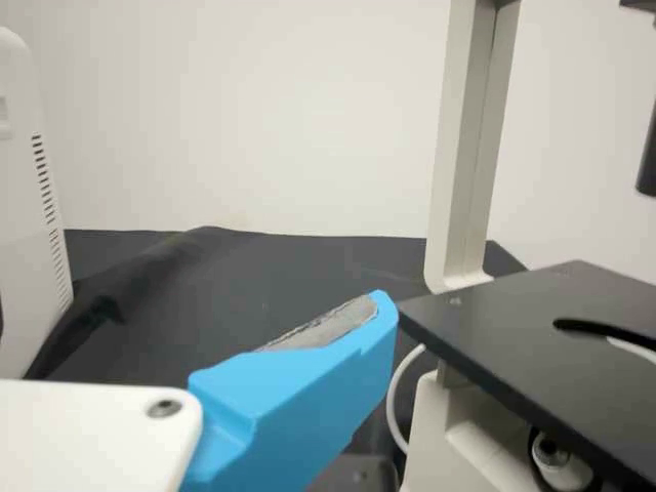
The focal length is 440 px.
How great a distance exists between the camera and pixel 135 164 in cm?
113.0

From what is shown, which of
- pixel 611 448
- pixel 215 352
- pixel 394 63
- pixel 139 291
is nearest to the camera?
pixel 611 448

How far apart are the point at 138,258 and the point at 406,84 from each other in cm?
71.6

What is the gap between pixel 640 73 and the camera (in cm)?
101.5

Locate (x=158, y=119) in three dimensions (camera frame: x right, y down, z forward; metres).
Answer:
(-0.414, -0.306, 1.093)

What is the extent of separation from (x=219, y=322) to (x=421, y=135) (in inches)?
27.74

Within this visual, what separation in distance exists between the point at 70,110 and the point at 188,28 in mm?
350

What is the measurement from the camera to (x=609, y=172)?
1093 mm

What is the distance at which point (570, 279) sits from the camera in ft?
1.11

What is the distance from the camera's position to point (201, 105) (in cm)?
108.2

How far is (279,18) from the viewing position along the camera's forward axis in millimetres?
1019

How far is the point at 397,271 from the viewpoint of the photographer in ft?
3.00

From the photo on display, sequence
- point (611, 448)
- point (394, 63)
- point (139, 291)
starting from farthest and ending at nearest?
point (394, 63) > point (139, 291) > point (611, 448)

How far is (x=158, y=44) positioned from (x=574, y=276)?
1.02m

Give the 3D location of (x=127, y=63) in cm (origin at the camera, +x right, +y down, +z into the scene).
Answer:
(-46.8, -42.4, 105.0)

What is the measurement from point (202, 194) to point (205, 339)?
613 mm

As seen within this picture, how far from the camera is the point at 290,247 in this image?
104.5 centimetres

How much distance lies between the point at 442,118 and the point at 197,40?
2.925 feet

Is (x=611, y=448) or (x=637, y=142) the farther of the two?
(x=637, y=142)

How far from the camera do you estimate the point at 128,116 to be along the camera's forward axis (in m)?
1.09

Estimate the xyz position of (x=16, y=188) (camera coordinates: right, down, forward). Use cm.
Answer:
(-32.9, -6.0, 47.6)

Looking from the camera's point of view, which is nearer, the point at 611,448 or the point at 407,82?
the point at 611,448
